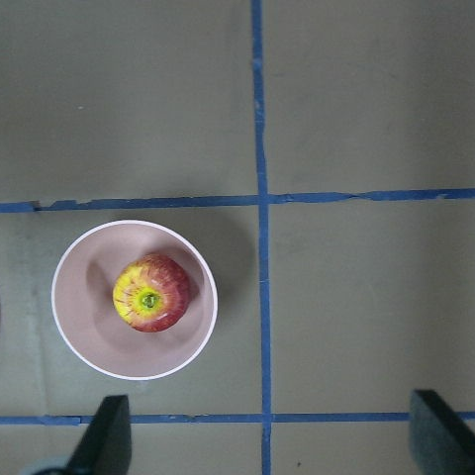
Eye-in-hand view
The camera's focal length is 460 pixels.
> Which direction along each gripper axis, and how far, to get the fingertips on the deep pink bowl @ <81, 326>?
Left by 15.8 cm; down by 5.2 cm; forward by 27.5 cm.
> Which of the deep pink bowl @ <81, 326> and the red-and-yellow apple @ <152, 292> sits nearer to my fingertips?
The red-and-yellow apple.
